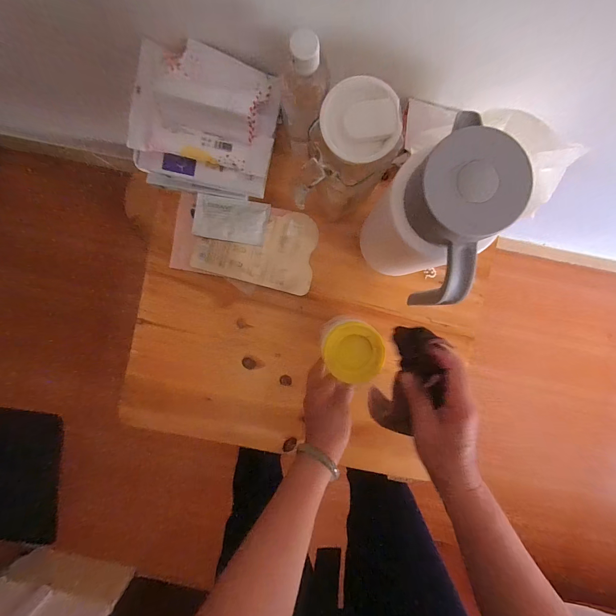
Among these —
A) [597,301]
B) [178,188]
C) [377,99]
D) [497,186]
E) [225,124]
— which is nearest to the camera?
[497,186]

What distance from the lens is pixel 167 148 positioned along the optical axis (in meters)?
0.403

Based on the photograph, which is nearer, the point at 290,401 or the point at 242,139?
the point at 242,139

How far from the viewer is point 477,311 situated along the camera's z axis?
49.9 centimetres

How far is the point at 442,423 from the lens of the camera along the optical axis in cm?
28.9

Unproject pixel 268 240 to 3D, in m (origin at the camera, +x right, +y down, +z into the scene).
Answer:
(-0.066, -0.111, 0.498)

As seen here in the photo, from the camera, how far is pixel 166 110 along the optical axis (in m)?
0.384

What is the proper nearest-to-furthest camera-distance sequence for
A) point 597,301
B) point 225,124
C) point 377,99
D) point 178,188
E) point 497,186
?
point 497,186, point 377,99, point 225,124, point 178,188, point 597,301

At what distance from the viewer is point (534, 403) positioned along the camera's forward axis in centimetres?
117.0

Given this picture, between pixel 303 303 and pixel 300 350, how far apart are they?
8.1cm

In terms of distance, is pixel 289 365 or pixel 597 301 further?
pixel 597 301

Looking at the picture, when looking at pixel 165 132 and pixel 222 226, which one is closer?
pixel 165 132

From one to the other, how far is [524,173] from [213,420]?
52.0 centimetres

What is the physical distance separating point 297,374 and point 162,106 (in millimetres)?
429

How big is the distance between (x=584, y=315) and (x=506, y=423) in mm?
491

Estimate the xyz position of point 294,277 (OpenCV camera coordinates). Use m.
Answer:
(-0.022, -0.052, 0.506)

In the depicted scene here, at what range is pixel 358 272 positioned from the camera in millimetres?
494

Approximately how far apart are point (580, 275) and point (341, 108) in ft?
3.849

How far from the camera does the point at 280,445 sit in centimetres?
51.1

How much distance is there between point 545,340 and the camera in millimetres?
1124

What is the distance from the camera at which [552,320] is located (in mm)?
1094

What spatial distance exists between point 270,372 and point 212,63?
44.9cm

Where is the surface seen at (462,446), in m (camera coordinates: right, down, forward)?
(0.145, 0.131, 0.283)
